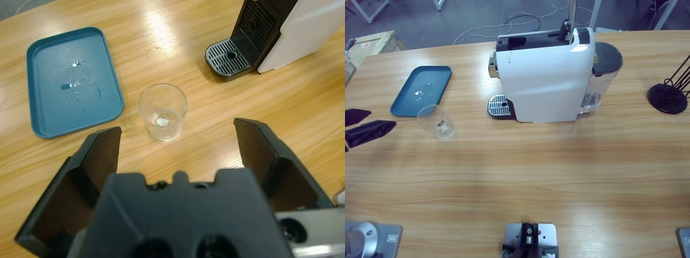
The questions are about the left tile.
Seen from the camera, the blue tray at (67, 81) lies at a depth of 13 inches.
Of the point at (241, 28) and the point at (289, 17), the one farther from the camera is the point at (241, 28).
From the viewpoint of this photo, the point at (265, 74) is 14 inches away.
Judging by eye, the point at (195, 43) is 14 inches from the camera.
From where the picture was taken, the point at (197, 142) is about 12 inches away.
